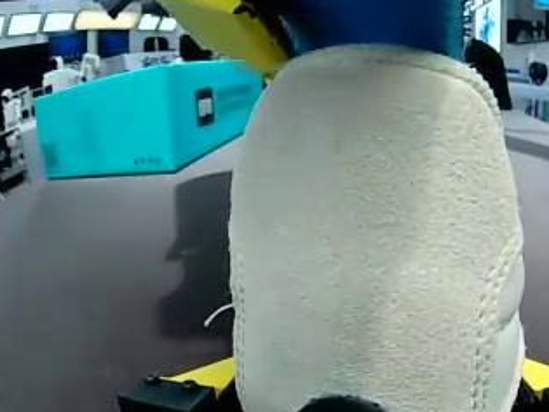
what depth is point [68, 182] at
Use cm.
The distance between the camera and point [68, 182] comes out to 51.8 cm.
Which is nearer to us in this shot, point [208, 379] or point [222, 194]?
Checking point [208, 379] against point [222, 194], the one with less depth is point [208, 379].
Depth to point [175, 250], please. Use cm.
From where the picture was taken, point [175, 250] is about 27.1 cm away.
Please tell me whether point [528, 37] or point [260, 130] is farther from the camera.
Of the two, point [528, 37] and point [260, 130], the farther is point [528, 37].
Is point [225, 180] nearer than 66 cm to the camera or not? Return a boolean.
true
